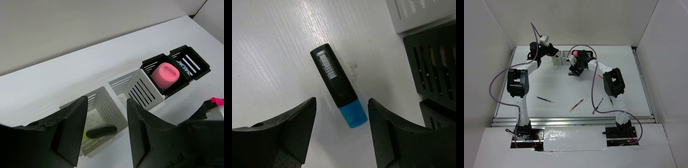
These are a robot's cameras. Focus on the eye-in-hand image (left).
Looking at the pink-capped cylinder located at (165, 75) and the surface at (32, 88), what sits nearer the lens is the pink-capped cylinder located at (165, 75).
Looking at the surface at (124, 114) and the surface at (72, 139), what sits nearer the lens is the surface at (72, 139).
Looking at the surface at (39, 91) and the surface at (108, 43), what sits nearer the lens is the surface at (39, 91).
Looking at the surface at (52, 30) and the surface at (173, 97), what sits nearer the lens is the surface at (52, 30).
